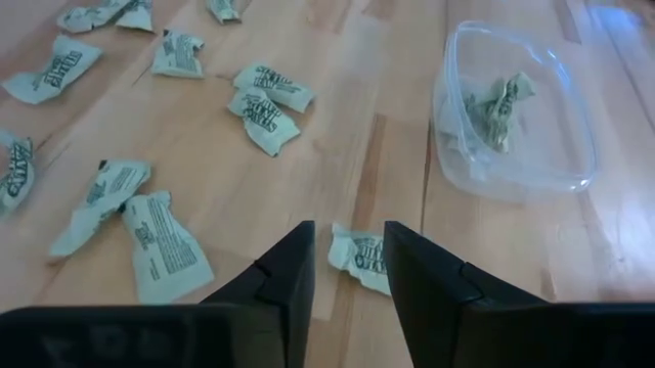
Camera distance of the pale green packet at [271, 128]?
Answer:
Somewhere near 216 mm.
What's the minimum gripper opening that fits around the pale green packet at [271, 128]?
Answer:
Probably around 26 mm.
